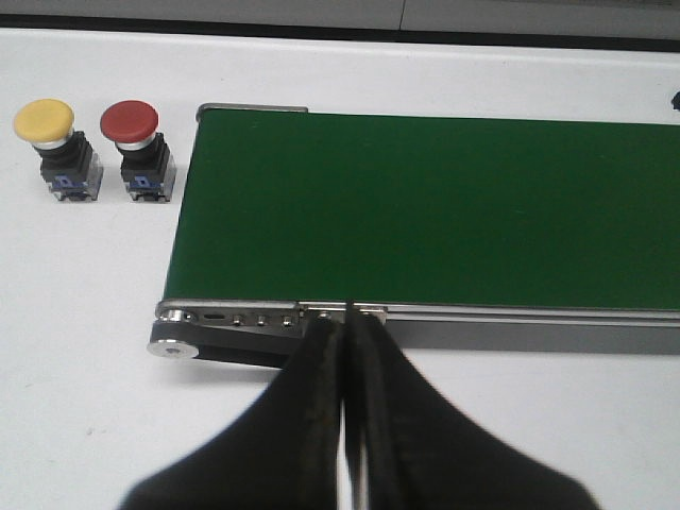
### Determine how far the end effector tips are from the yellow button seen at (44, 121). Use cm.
33.1

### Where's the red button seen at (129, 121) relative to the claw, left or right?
left

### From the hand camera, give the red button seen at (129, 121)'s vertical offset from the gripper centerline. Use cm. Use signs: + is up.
+1.7

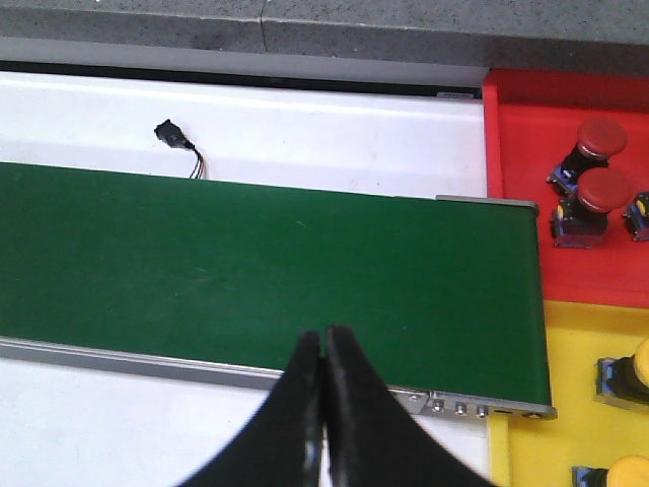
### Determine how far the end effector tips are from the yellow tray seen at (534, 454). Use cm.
30.8

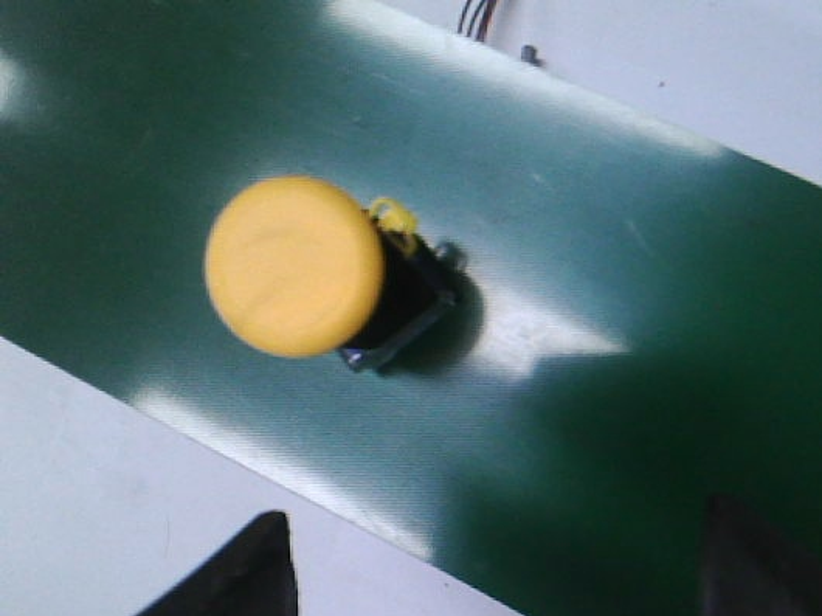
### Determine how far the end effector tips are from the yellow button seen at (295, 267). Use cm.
7.2

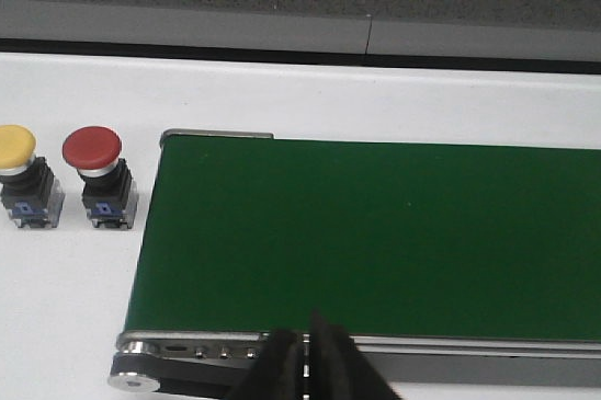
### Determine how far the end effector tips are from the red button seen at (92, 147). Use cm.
30.2

